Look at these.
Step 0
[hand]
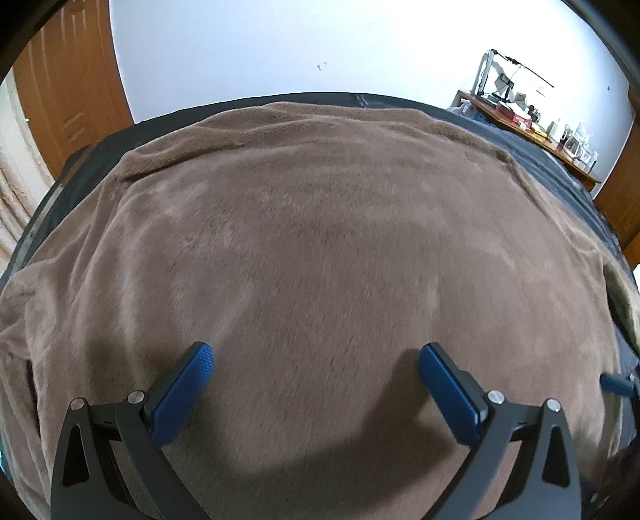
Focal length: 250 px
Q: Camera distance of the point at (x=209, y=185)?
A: Approx. 6.7 inches
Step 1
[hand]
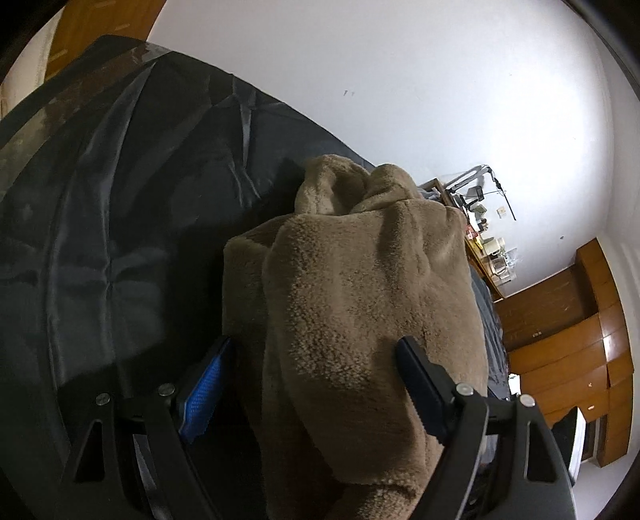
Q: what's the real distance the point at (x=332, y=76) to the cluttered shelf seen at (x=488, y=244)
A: Approx. 86.8 inches
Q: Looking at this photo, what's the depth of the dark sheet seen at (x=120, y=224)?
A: Approx. 4.4 inches
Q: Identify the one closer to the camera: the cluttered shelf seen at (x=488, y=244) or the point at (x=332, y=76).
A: The point at (x=332, y=76)
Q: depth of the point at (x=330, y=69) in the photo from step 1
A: Approx. 39.4 inches
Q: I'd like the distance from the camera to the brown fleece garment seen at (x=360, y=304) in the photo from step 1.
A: Approx. 4.4 inches
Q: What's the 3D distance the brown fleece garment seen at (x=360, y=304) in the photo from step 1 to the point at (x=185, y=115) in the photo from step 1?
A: Approx. 9.1 inches
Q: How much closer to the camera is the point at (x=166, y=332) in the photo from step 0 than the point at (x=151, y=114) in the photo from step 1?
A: 1.3 inches
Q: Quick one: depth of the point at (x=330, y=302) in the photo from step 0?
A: Approx. 5.1 inches
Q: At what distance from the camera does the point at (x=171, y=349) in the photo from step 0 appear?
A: Approx. 4.3 inches
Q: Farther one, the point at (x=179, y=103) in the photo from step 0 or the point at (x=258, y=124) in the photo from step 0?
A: The point at (x=179, y=103) in the photo from step 0
